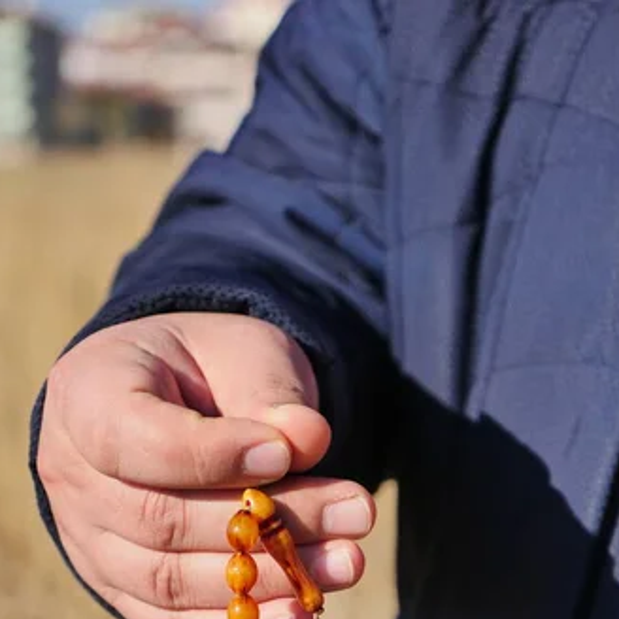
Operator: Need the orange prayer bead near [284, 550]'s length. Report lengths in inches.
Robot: About 1.6in.
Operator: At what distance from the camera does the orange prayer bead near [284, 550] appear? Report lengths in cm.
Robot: About 57.3cm.
